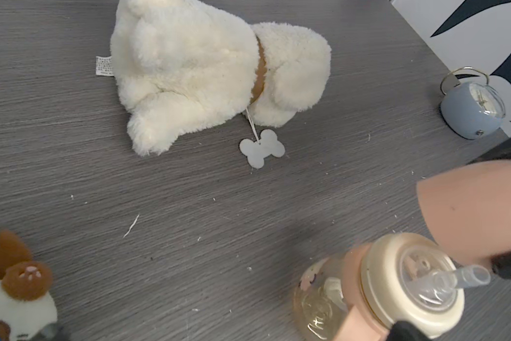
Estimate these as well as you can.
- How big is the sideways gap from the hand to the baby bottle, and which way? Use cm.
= right by 10.2
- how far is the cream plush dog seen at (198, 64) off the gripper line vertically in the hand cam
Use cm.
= up by 2.2
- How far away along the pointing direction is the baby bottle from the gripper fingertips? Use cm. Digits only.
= 8.1
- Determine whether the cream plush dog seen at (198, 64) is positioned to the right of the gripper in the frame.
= No
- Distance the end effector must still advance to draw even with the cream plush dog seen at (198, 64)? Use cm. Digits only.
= 23.5
